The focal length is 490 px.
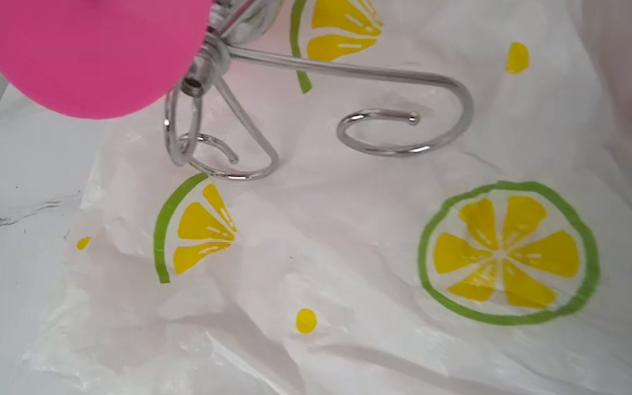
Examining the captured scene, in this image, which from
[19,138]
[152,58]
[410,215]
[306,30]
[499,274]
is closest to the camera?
[152,58]

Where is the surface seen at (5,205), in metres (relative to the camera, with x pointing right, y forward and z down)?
(-0.306, 0.430, 0.007)

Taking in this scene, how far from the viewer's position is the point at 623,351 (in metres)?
0.195

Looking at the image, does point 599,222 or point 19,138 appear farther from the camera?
point 19,138

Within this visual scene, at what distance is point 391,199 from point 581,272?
0.270ft

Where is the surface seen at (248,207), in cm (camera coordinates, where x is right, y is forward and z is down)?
(-4.3, 29.3, 0.6)

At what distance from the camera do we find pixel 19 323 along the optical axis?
360mm

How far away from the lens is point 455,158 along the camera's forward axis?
9.73 inches

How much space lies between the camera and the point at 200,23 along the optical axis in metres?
0.144

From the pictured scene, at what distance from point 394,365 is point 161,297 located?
0.495ft

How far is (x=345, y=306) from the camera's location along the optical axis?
24.5cm

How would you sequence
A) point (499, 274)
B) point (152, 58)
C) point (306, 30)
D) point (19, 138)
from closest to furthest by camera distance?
point (152, 58)
point (499, 274)
point (306, 30)
point (19, 138)

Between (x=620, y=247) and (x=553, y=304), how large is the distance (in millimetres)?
30

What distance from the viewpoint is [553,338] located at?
20.5cm

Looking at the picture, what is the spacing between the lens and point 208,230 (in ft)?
0.988

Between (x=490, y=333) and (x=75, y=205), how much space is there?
320 millimetres

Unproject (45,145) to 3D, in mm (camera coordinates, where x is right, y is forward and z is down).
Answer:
(-262, 431, -48)

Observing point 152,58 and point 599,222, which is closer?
point 152,58

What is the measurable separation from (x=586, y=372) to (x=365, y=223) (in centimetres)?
10.4

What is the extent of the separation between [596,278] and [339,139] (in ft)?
0.430

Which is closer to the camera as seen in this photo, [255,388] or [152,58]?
[152,58]

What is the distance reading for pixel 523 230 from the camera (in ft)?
0.730

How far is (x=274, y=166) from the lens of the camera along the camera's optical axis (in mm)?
290
